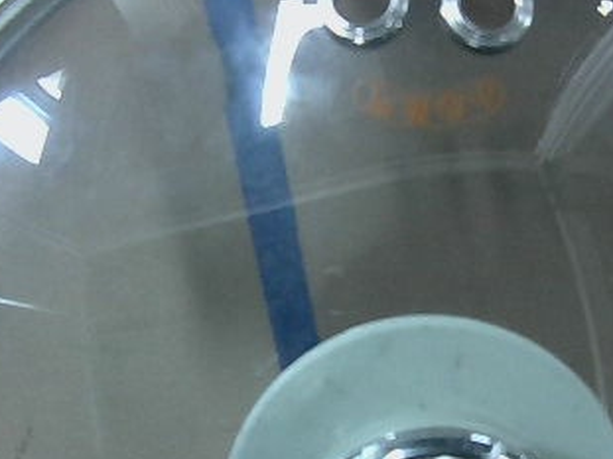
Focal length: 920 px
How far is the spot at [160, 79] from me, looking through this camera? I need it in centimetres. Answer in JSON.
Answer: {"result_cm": 20.0}
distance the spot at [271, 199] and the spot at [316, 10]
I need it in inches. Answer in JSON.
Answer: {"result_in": 1.6}
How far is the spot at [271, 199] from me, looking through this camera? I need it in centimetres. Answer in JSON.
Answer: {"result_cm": 20.3}
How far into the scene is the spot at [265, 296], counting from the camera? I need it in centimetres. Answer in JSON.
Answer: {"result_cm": 20.9}
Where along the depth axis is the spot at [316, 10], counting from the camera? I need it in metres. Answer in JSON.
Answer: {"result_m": 0.195}
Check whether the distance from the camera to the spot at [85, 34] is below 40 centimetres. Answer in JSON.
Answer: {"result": true}
